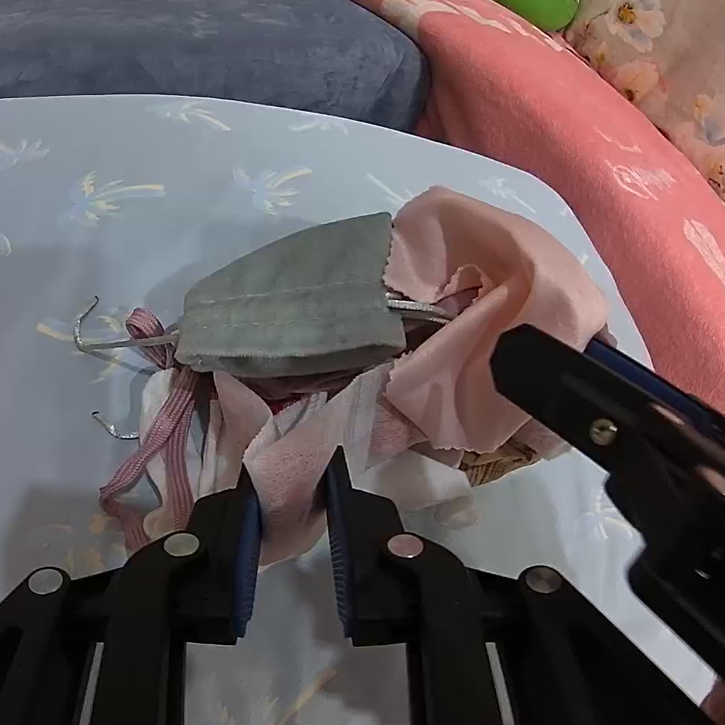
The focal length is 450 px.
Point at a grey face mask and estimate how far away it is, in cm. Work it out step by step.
Position in the image: (302, 303)
Edge pixels: (183, 314), (386, 289)
Size in the image = sqrt((386 - 183)**2 + (314 - 289)**2) = 205 px
True size ~ 6.7 cm
Depth = focal length * true size / size in the image = 450 * 6.7 / 205 = 14.7 cm
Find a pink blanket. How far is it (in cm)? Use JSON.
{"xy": [514, 98], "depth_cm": 43.7}
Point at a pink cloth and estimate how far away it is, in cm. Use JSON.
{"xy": [453, 243], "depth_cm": 13.4}
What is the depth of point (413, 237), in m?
0.140
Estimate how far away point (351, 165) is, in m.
0.284
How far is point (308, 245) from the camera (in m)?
0.152
